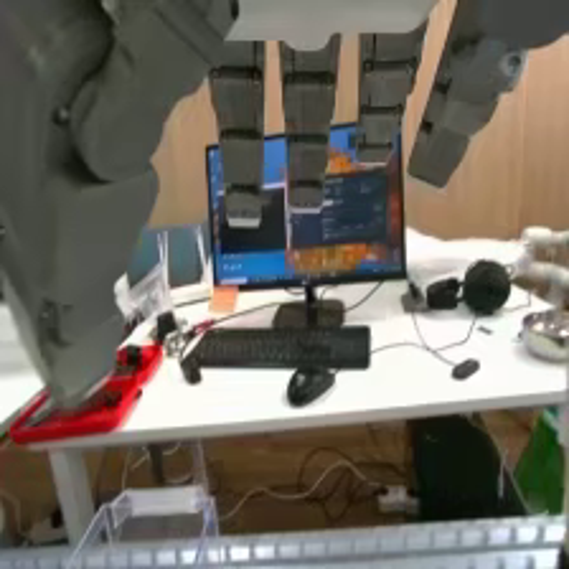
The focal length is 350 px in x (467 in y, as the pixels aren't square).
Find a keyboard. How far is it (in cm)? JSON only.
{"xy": [288, 349], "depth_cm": 82.2}
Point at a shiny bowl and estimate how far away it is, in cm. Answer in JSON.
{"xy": [544, 334], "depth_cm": 68.3}
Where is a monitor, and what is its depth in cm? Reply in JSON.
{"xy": [359, 232], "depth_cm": 93.5}
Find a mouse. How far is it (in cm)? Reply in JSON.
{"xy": [306, 384], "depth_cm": 65.6}
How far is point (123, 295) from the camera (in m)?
1.226
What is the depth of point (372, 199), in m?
0.922
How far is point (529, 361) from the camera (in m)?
0.690
